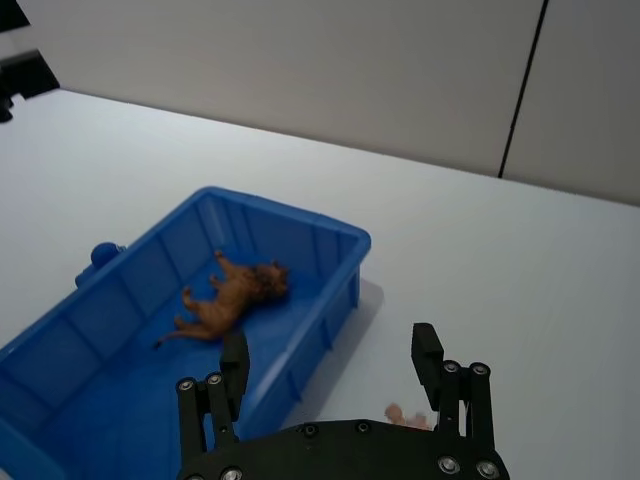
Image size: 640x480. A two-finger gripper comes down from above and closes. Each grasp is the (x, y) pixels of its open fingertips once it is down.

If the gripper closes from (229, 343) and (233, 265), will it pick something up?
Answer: No

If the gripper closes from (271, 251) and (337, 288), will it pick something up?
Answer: No

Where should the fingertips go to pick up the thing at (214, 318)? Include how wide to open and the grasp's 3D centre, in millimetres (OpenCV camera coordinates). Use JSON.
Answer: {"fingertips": [[191, 292], [252, 323]], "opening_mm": 72, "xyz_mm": [-85, 59, 345]}

